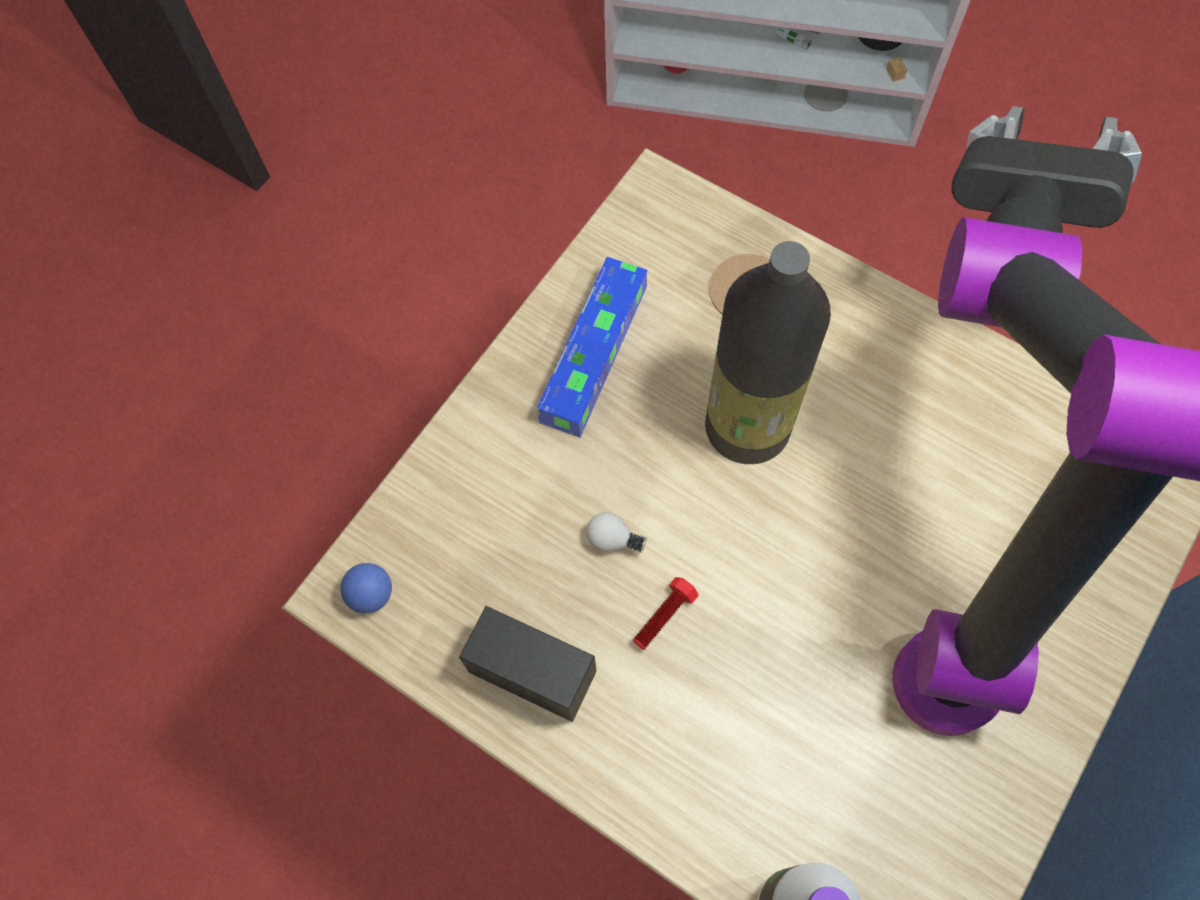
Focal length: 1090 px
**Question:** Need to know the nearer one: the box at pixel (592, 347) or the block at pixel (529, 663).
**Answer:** The block

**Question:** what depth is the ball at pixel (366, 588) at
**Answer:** 1.010 metres

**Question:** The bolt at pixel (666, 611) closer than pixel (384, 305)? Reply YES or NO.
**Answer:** YES

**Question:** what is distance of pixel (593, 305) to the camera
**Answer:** 1.130 metres

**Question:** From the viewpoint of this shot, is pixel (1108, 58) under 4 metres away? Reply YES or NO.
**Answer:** YES

